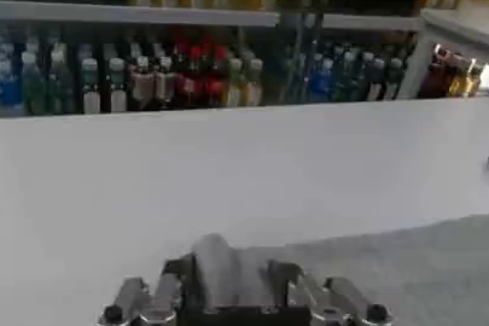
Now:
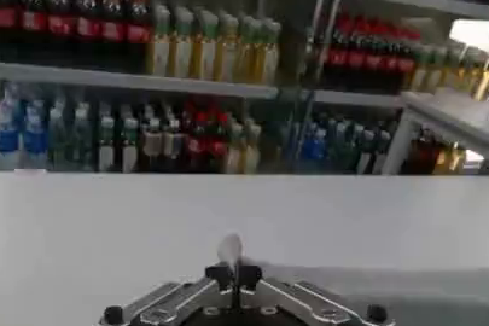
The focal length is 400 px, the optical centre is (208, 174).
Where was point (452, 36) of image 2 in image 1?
out of view
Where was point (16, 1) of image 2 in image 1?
out of view
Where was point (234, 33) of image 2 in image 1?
out of view
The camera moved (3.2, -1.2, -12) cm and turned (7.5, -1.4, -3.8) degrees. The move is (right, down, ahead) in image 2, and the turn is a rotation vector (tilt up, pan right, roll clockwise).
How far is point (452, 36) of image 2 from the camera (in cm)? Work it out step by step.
Match in image 1: out of view, so can't triangulate
Depth ≈ 181.1 cm
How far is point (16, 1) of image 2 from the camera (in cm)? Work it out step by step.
Match in image 1: out of view, so can't triangulate
Depth ≈ 102.9 cm
